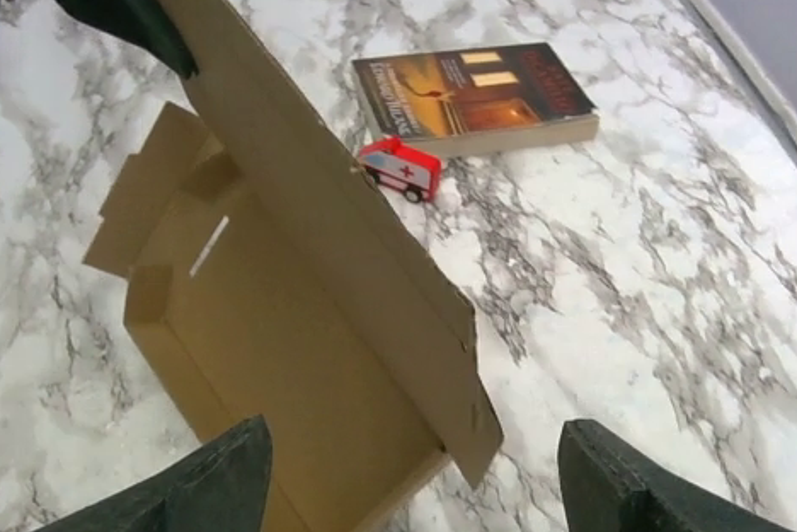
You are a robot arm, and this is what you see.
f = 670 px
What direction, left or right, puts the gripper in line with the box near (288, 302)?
Left, no doubt.

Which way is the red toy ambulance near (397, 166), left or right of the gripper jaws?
Pretty sure it's left.

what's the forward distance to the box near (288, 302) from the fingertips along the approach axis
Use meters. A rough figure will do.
Roughly 0.18 meters.

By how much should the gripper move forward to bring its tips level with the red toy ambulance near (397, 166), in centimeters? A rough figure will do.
It's 36 centimeters.

